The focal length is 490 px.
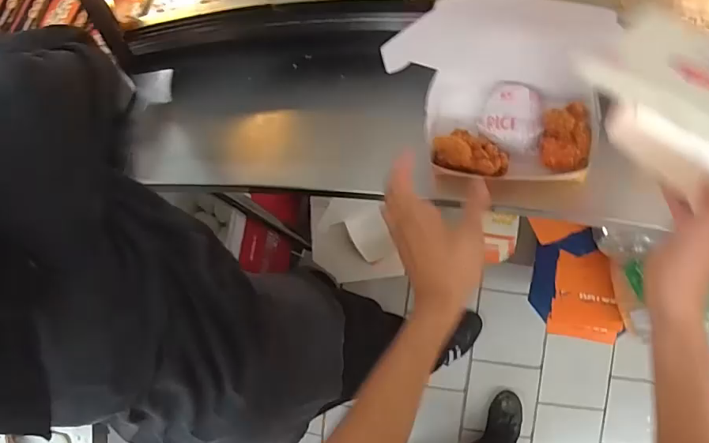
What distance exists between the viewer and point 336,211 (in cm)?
103.1

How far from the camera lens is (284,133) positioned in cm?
71.9

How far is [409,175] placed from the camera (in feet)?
1.499

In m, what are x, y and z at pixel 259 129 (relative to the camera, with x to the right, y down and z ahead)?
(-0.148, -0.141, 0.723)

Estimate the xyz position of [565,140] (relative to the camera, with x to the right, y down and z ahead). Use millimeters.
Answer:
(219, -93, 481)

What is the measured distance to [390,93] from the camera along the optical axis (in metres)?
0.653

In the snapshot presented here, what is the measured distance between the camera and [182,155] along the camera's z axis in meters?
0.767

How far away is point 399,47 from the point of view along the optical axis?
48.1 centimetres

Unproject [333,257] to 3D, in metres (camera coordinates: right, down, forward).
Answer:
(-0.047, 0.080, 1.107)

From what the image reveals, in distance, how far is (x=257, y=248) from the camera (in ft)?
3.489

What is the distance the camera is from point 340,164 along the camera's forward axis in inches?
28.26

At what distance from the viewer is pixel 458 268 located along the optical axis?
1.292 feet
